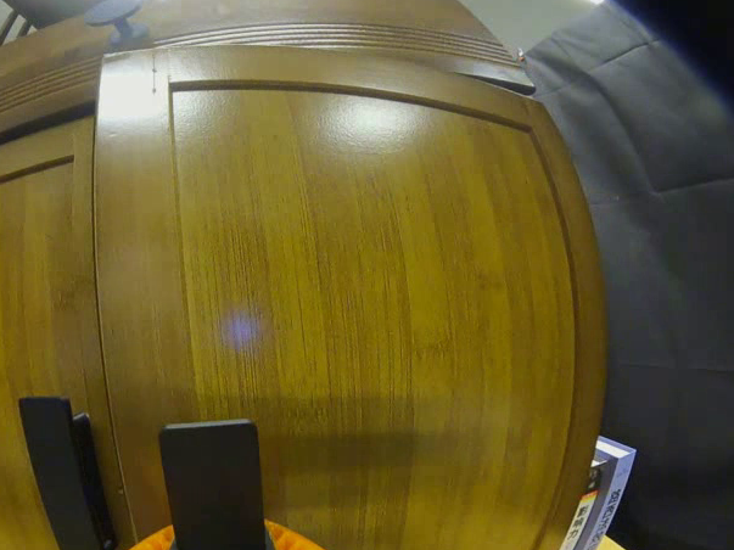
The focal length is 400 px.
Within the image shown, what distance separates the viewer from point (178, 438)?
100 mm

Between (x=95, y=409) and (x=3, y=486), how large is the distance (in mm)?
109

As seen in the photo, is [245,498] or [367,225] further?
[367,225]

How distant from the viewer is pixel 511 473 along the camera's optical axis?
0.673ft

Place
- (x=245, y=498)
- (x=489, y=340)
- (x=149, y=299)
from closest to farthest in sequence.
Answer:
(x=245, y=498) < (x=149, y=299) < (x=489, y=340)

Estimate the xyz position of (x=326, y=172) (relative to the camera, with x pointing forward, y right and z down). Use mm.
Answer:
(191, -17, -58)

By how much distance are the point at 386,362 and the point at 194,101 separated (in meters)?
0.177

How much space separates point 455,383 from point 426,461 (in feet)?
0.161

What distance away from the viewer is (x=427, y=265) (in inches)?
7.91

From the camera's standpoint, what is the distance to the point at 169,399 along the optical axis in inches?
5.50

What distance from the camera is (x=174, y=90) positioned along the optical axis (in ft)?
0.558

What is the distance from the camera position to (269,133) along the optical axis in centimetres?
18.4

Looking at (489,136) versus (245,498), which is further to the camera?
(489,136)

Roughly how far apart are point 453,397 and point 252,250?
0.432 ft

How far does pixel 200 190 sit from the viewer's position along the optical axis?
16.8 cm

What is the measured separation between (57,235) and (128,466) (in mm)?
158

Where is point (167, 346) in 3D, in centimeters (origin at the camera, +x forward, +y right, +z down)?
(14.5, -8.3, 3.3)

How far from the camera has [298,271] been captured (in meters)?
0.176

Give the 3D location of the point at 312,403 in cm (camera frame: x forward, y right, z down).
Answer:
(17.1, -2.3, 6.7)

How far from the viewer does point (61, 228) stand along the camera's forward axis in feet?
0.580

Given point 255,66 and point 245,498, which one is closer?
point 245,498

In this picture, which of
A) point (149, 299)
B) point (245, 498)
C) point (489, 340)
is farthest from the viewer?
point (489, 340)

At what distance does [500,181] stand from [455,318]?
0.335ft
